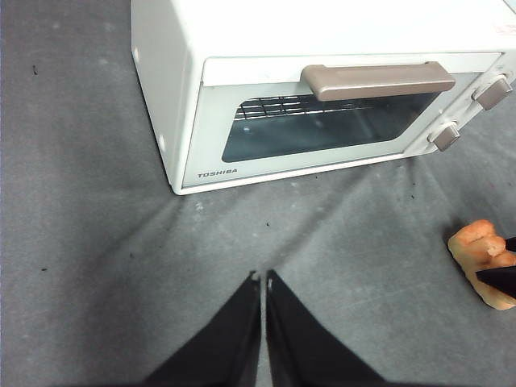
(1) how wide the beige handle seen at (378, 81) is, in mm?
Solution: roughly 26 mm
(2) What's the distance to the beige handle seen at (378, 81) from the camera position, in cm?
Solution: roughly 27.6 cm
